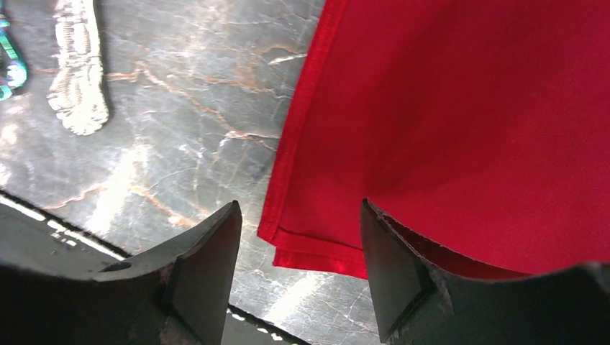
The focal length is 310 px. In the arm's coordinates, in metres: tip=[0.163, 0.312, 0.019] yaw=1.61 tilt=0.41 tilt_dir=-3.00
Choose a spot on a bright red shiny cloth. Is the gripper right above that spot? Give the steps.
Bright red shiny cloth: at (447, 121)
Going straight down, the gripper lands at: (301, 195)
Error right in the image ≈ 0.065 m
Error up in the image ≈ 0.041 m
Image right, in the arm's axes = (cos(yaw), sin(yaw)) = (cos(1.61), sin(1.61)) = (-0.039, 0.999)
Image up, in the arm's axes = (-sin(yaw), cos(yaw)) = (-0.999, -0.039)
Move = error right × image right + error up × image up = 0.065 × (-0.039, 0.999) + 0.041 × (-0.999, -0.039) = (-0.043, 0.063) m
New position = tip + move = (0.163, 0.312) + (-0.043, 0.063) = (0.120, 0.375) m
Distance to move = √((-0.043)² + 0.063²) = 0.076 m
Lined up (within 0.02 m)? 0.076 ≥ 0.02, so no
